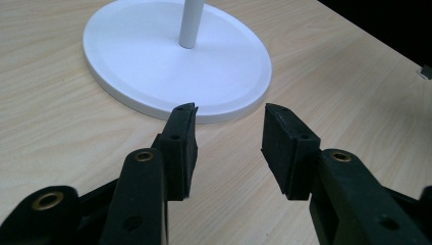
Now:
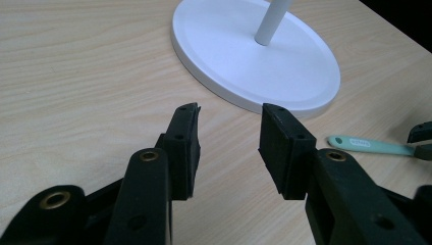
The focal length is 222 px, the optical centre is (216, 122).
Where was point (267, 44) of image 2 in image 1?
[193, 46]
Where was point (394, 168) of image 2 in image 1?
hidden
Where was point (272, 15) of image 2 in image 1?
[188, 17]
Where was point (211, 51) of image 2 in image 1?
[127, 64]
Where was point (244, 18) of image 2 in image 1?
[168, 22]
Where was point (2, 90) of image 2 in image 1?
out of view
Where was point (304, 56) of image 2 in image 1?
[233, 54]
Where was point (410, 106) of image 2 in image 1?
[345, 88]
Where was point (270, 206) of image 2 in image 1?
[193, 222]
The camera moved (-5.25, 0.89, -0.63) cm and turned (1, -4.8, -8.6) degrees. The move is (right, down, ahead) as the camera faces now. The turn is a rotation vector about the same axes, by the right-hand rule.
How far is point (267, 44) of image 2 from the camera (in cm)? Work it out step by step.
Same point in image 1: (193, 46)
Lens distortion: small
With the camera's turn undone = (193, 46) rotated by (-1, 4.8, 8.6) degrees = (223, 49)
Disparity in x = 223 - 267 = -44 px
Pixels from centre = 223 - 216 = 7 px
Depth = (focal length · move right - pixels from centre · move ahead) / disparity = (222 · (-5.25) - 7 · (-0.63)) / (-44) = (-1165.5 - (-4.41)) / (-44) = -1161.09 / (-44) = 26.4 cm
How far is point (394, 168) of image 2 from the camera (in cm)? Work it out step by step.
Same point in image 1: hidden, so can't triangulate
Depth by eye ≈ 21.9 cm
